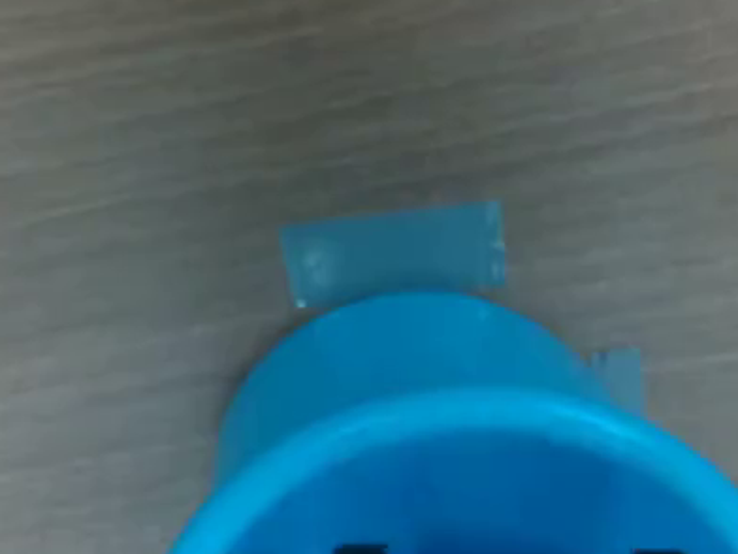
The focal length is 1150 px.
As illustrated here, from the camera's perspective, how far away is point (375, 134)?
22.5cm

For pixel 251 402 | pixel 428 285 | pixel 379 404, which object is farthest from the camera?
pixel 428 285

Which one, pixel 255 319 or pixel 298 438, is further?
pixel 255 319

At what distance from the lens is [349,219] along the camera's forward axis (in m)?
0.230

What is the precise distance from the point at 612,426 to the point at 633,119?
3.33 inches

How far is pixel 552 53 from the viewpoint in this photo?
0.223 metres

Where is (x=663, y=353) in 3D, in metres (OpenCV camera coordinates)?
(0.060, 0.015, 0.243)

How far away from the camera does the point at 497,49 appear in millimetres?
222

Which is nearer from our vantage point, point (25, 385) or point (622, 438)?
point (622, 438)

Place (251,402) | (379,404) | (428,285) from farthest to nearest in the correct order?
(428,285)
(251,402)
(379,404)

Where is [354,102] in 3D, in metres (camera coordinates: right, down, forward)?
(-0.003, -0.034, 0.223)

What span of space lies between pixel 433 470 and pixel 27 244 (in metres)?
0.095

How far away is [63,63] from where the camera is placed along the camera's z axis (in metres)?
0.216

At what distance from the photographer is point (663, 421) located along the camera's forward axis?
0.248 metres

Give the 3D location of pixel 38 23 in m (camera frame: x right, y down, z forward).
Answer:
(-0.063, -0.048, 0.213)

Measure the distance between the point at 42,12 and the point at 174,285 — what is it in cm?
6.0

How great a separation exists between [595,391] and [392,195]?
5.4cm

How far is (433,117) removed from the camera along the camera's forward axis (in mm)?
225

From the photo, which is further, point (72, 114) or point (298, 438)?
point (72, 114)

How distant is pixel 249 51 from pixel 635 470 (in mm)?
105

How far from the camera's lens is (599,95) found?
0.740 ft

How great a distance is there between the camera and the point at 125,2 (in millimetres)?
213

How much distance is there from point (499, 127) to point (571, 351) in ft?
0.153
